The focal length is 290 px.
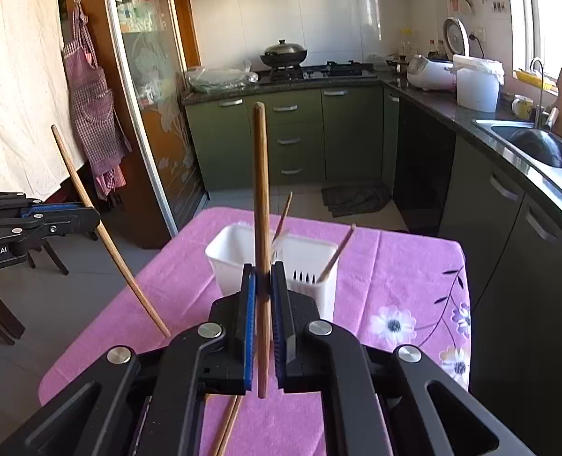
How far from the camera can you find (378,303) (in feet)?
1.389

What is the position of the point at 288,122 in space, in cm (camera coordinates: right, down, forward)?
(5.7, -66.3, 173.8)

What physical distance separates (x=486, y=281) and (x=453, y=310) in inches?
20.78

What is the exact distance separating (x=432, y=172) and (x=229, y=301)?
125.2cm

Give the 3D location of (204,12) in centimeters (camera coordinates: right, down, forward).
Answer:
(-56.0, -164.6, 170.7)

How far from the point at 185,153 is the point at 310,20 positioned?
137.8cm

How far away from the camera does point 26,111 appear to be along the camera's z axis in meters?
0.748

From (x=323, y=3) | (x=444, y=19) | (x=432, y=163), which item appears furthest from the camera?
(x=323, y=3)

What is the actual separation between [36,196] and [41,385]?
88.4 cm

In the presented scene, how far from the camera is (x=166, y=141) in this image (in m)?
1.494

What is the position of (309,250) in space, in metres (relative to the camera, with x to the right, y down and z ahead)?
(0.032, 0.025, 0.326)

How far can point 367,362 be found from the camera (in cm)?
7.2

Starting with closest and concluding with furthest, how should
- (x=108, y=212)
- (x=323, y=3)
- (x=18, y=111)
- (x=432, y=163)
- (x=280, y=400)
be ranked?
(x=280, y=400), (x=18, y=111), (x=432, y=163), (x=323, y=3), (x=108, y=212)

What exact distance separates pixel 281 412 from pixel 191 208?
1704mm

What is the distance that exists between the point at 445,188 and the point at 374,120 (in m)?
0.878

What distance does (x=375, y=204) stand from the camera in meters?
1.865

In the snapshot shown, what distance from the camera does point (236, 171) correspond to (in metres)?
1.976

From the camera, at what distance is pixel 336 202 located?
193.8cm

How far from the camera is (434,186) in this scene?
1.120m

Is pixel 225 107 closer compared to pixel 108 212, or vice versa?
pixel 225 107

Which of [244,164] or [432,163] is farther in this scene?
[244,164]

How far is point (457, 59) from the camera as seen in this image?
899 millimetres

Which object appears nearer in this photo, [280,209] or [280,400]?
[280,400]
